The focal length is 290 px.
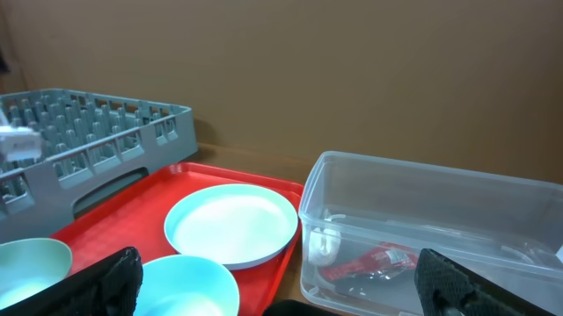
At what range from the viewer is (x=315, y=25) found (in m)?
0.54

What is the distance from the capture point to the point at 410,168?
394mm

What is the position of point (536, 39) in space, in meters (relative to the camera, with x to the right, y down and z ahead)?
(0.401, -0.183, 0.441)

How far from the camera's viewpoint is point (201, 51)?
24.85 inches

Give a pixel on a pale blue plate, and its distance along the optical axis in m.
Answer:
(230, 223), 0.416 m

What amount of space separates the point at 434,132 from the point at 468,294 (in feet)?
1.76

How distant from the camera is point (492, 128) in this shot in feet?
1.65

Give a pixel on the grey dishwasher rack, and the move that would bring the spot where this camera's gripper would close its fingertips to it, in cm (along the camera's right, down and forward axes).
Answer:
(88, 132), offset (-46.4, -9.6, 59.5)

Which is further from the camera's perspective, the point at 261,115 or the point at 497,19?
the point at 261,115

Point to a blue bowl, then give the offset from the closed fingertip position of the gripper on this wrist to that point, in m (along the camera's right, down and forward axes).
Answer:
[179, 285], offset (-0.101, 0.098, 0.197)

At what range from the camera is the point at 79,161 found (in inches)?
16.47

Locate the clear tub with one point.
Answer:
[422,175]

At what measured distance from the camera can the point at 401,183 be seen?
1.333 ft

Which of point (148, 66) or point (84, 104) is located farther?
point (84, 104)

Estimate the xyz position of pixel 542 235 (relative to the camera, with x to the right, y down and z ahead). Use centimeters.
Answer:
(34.8, 10.4, 37.4)

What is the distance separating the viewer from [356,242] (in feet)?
0.91

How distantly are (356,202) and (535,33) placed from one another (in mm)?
382

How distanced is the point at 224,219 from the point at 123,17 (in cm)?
56.0

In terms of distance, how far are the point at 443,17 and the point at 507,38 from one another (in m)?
0.10

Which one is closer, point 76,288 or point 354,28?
point 76,288

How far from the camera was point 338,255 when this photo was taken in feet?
1.00

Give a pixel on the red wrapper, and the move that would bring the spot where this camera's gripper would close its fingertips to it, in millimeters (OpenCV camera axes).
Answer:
(374,262), offset (103, 78, 210)
